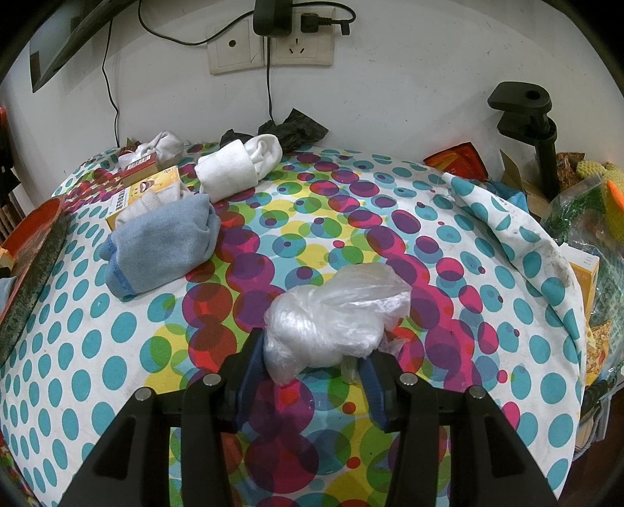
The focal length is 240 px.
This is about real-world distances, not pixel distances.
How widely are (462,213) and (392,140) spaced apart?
13.6 centimetres

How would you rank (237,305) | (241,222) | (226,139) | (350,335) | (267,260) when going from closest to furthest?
1. (350,335)
2. (237,305)
3. (267,260)
4. (241,222)
5. (226,139)

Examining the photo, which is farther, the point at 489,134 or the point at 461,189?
the point at 489,134

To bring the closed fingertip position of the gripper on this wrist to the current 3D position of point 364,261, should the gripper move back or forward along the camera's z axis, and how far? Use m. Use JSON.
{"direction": "forward", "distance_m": 0.036}

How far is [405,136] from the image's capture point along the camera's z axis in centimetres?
25.7

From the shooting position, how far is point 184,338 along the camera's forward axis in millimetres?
128

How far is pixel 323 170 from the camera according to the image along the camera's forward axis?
25.1 cm

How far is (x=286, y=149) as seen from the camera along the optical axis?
0.27 m

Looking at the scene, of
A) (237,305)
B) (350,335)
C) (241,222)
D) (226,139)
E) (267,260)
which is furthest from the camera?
(226,139)

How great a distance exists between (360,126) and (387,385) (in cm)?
29.9

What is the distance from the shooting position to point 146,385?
0.349 ft

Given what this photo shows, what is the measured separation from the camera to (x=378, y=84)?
0.21 metres

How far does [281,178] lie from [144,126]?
338 millimetres

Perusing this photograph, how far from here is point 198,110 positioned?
11.26 inches

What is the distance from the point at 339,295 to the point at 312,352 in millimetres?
25

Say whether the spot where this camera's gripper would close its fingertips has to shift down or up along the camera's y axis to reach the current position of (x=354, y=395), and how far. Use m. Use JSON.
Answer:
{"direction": "down", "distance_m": 0.027}

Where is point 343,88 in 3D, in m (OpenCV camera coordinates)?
(0.043, -0.222, 0.230)

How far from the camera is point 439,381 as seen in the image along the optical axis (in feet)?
0.36

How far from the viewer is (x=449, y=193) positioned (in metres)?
0.23

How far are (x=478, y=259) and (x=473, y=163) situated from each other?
16.6 cm

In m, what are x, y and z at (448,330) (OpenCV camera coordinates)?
(0.088, 0.038, 0.128)

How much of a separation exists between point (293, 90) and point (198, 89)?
0.15 meters

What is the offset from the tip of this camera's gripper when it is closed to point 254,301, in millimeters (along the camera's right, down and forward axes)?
(-34, -17, 17)

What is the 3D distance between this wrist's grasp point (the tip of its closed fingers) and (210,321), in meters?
0.06

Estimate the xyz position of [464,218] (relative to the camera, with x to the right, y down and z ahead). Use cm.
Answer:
(15.7, -5.1, 20.0)

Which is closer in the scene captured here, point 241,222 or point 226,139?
point 241,222

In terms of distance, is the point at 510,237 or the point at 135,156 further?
the point at 135,156
